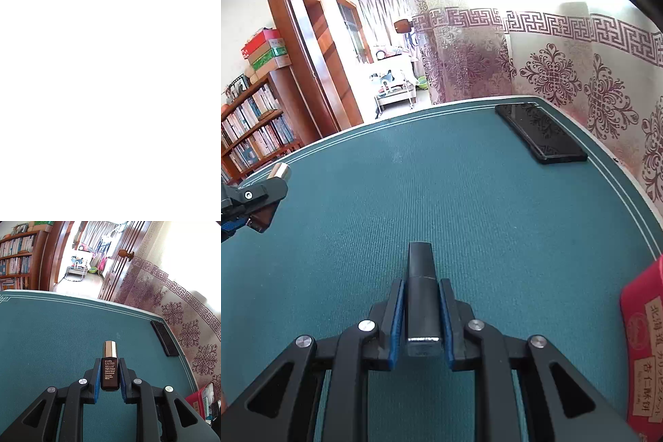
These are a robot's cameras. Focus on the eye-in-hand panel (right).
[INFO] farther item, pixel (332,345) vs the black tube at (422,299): The black tube at (422,299)
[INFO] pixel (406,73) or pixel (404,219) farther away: Pixel (406,73)
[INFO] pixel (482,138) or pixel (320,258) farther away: Pixel (482,138)
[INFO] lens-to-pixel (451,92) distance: 41cm
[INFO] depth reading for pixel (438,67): 38cm
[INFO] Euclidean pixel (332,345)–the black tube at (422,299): 5cm
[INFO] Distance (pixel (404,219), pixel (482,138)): 16cm
